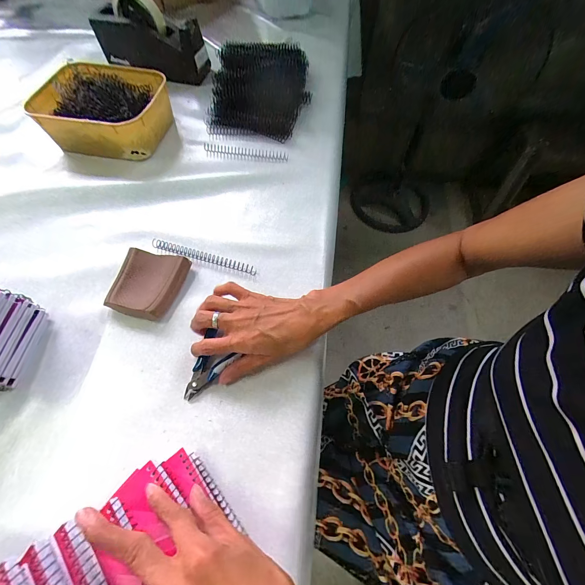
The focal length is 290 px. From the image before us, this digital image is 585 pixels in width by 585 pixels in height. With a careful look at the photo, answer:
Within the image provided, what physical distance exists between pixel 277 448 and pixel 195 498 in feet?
0.284

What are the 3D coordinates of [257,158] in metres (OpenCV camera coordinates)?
(-0.062, -0.236, 0.504)

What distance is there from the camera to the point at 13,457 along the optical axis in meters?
0.293

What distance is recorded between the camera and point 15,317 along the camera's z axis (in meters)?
0.318

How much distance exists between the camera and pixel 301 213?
45.3 cm

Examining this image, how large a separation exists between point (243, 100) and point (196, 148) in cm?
12.5

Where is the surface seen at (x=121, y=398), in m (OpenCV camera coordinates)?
(-0.191, 0.119, 0.320)

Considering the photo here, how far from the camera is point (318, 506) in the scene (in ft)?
1.293

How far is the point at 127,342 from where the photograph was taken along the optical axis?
34.9cm

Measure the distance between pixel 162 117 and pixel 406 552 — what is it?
2.409 feet

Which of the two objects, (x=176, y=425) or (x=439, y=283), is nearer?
(x=176, y=425)

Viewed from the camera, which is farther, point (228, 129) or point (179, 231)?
point (228, 129)

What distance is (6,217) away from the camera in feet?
1.429

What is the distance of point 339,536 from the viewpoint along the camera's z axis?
375mm

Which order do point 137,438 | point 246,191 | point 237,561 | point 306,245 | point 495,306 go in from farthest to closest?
point 495,306
point 246,191
point 306,245
point 137,438
point 237,561

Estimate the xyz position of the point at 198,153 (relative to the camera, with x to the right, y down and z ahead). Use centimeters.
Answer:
(-16.7, -24.7, 50.7)

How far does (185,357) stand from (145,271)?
0.129 metres

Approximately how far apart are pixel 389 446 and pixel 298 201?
0.391 meters

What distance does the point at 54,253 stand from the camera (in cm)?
41.0

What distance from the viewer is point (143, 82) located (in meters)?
0.516

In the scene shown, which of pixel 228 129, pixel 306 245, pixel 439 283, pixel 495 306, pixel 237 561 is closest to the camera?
pixel 237 561

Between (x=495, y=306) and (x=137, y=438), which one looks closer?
(x=137, y=438)

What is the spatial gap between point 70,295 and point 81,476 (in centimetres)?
21.8
